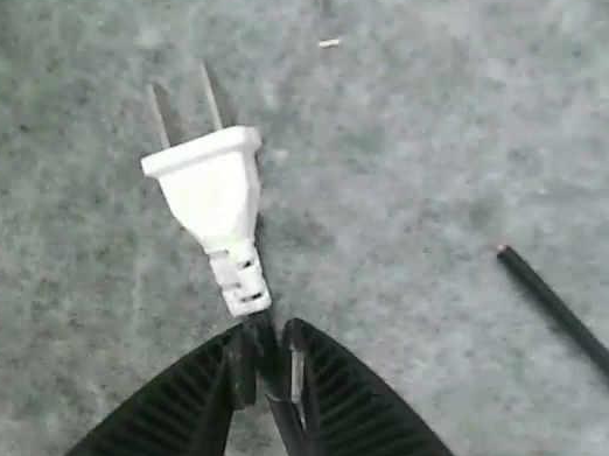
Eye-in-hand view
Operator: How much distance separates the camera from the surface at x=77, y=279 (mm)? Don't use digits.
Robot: one hundred forty-six millimetres
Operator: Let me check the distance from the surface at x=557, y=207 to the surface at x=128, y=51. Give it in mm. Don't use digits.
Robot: one hundred ten millimetres
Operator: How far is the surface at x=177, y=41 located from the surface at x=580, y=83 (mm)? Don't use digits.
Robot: ninety-four millimetres
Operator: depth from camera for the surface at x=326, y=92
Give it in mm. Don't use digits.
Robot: one hundred twenty-seven millimetres
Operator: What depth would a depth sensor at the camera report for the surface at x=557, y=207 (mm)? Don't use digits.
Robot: one hundred twenty millimetres
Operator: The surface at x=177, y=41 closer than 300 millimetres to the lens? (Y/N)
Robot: Y
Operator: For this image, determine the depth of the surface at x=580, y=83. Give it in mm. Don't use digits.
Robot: one hundred sixteen millimetres
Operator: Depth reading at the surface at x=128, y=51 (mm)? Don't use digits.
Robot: one hundred thirty-five millimetres
